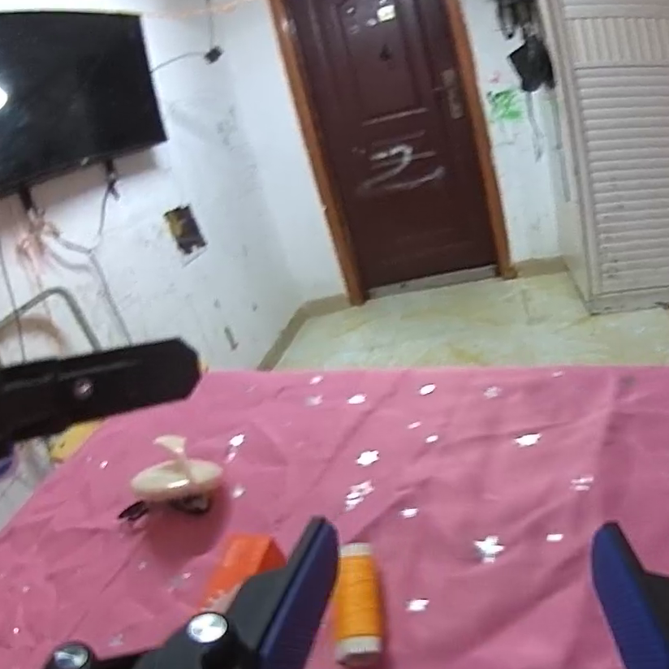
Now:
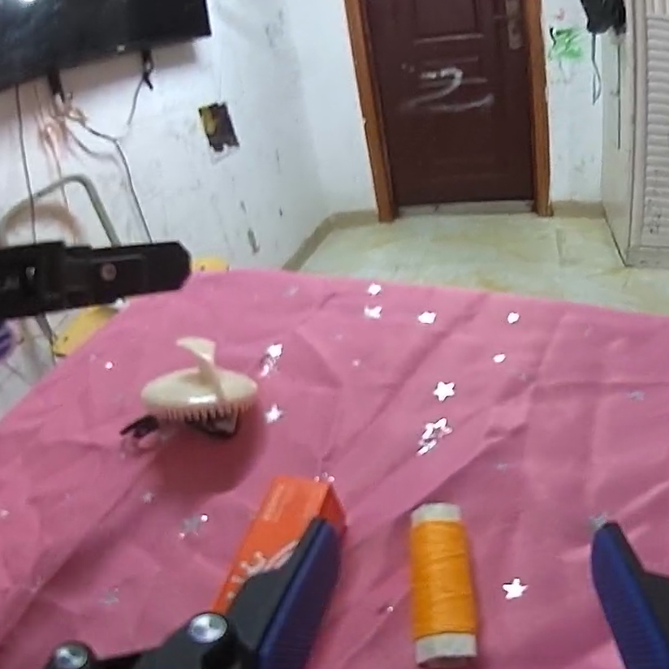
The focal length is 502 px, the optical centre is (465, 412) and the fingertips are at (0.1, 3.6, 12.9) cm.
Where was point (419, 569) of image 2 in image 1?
[340, 592]
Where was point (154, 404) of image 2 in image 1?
[142, 492]
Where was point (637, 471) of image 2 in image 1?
[521, 501]
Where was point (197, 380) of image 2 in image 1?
[173, 469]
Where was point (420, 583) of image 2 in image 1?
[340, 602]
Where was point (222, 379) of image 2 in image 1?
[192, 467]
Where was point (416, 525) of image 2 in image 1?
[337, 561]
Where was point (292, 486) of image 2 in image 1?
[246, 541]
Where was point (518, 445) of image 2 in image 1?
[425, 493]
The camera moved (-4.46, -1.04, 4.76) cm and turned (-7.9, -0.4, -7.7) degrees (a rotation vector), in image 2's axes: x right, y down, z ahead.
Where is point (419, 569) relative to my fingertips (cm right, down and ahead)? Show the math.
Match in image 1: (340, 592)
Lens distortion: too large to triangulate
Estimated depth: about 15.8 cm
Right of the camera: about -1.5 cm
Down from the camera: about 5.1 cm
Offset = (right, down, depth) - fingertips = (-1.5, 5.1, 15.8) - (0.1, 3.6, 12.9) = (-1.6, 1.5, 2.9) cm
Between the fingers? no
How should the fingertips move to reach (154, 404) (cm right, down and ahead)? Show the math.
Match in image 1: (142, 492)
Lens distortion: too large to triangulate
Estimated depth: about 20.4 cm
Right of the camera: about -14.7 cm
Down from the camera: about -0.4 cm
Offset = (right, down, depth) - fingertips = (-14.7, -0.4, 20.4) - (0.1, 3.6, 12.9) = (-14.8, -4.0, 7.5) cm
Between the fingers? no
